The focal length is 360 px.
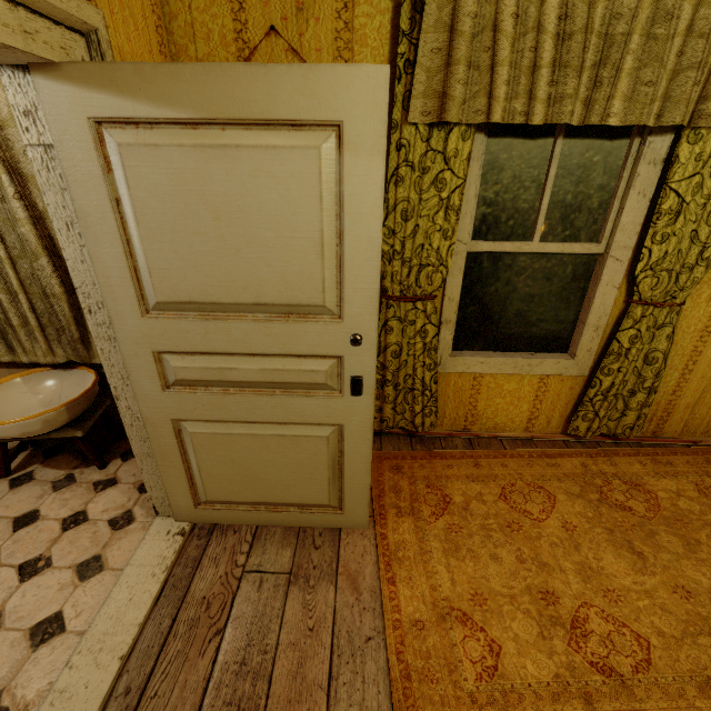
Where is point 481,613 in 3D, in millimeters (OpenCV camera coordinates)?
(587, 1202, 1654)

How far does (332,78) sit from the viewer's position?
109cm

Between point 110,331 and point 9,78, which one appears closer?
point 9,78

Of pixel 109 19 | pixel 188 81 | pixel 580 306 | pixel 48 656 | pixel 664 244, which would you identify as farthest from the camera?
pixel 580 306

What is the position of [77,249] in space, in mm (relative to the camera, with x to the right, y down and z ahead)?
(-1080, -412, 1380)

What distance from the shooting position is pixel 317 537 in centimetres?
201

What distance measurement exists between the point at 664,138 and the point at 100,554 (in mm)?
3679

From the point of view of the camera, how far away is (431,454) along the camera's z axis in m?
2.58

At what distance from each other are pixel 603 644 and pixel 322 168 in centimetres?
227

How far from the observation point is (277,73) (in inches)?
42.8

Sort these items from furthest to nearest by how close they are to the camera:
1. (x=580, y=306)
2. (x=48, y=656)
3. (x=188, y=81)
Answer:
1. (x=580, y=306)
2. (x=48, y=656)
3. (x=188, y=81)

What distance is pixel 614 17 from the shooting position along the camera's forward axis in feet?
5.00

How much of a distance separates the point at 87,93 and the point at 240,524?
80.9 inches

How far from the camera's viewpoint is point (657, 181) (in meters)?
1.92

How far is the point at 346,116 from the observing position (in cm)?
113

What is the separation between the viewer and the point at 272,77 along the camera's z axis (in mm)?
1091

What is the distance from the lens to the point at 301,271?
4.47 ft

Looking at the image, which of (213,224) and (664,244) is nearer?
(213,224)

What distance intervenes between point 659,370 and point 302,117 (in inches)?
103

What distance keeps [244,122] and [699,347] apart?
9.89 feet

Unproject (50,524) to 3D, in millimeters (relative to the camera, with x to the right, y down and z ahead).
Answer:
(-1761, 978, 2053)

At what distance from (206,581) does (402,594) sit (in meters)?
0.98
